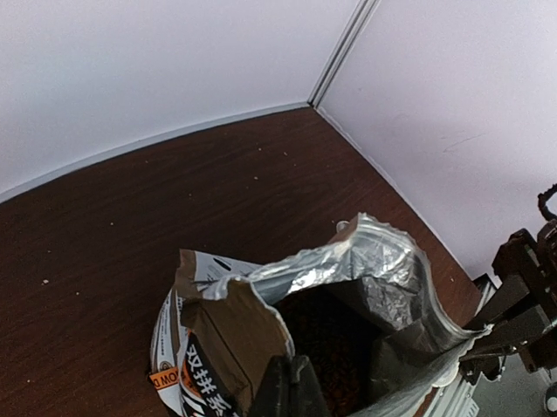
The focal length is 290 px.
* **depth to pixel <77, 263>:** 353mm
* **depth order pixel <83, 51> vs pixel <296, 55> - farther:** pixel <296, 55>
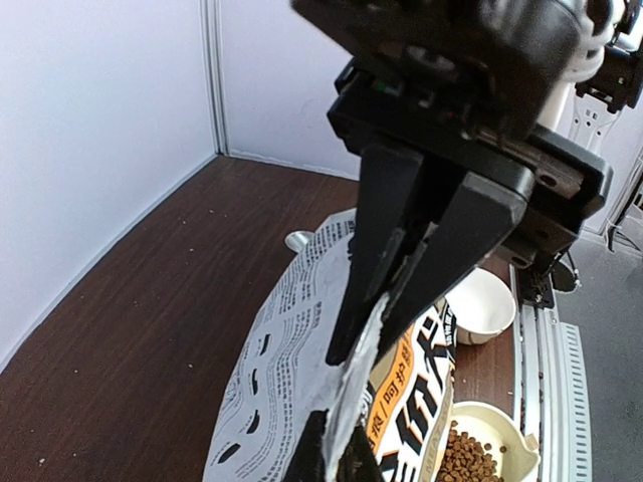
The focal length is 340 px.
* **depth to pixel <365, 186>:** 104mm
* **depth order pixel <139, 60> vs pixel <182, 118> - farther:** pixel <182, 118>
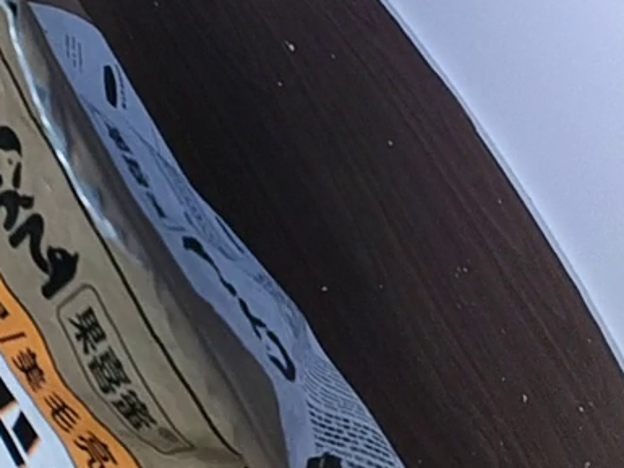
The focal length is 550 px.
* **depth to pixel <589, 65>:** 507mm
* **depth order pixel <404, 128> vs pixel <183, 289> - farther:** pixel <404, 128>
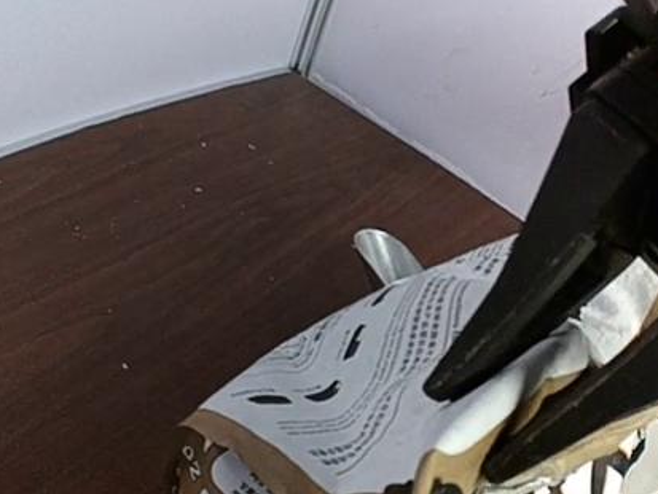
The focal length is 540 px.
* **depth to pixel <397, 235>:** 586mm
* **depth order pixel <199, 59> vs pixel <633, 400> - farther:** pixel <199, 59>
